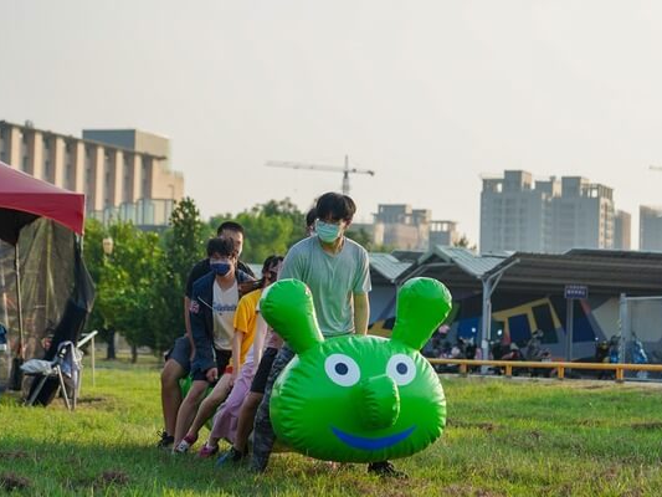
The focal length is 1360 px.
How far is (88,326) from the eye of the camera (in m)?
51.8

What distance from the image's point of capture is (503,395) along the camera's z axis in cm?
2047

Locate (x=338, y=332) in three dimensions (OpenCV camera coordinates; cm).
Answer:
(5, 56, 905)

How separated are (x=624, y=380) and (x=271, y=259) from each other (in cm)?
1967

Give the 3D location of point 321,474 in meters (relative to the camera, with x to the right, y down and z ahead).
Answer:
(-0.06, 1.47, 8.87)

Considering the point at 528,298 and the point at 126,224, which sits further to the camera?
the point at 126,224

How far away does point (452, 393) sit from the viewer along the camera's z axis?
21.4 m

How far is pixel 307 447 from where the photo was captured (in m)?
8.17

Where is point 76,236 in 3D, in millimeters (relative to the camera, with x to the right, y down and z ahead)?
(-3502, -162, 18726)

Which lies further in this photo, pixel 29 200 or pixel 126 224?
pixel 126 224

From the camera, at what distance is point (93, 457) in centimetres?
954

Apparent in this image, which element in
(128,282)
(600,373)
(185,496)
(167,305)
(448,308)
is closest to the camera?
(185,496)

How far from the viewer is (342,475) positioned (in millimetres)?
8789

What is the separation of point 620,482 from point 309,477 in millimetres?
1948

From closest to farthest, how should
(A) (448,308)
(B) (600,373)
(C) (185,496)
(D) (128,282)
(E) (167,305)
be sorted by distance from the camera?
(C) (185,496), (A) (448,308), (B) (600,373), (E) (167,305), (D) (128,282)

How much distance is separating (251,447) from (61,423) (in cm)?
445

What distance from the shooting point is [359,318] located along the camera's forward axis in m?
9.24

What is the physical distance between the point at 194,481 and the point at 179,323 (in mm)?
36041

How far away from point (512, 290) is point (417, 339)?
31888 millimetres

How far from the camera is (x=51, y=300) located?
751 inches

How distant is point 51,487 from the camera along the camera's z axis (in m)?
7.70

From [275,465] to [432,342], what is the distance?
1194 inches

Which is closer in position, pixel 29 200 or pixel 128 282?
pixel 29 200
